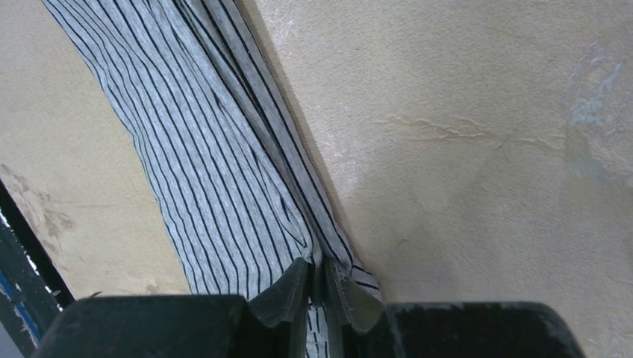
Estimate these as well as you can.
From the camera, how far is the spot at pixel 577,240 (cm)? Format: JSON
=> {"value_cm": 11.4}
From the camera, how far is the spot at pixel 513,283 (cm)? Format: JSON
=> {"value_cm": 12.8}
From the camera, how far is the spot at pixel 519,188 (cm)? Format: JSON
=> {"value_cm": 11.5}
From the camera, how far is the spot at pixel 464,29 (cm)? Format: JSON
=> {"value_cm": 10.5}
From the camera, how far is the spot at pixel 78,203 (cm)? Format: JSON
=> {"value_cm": 22.0}
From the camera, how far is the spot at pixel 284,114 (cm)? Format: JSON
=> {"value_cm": 13.4}
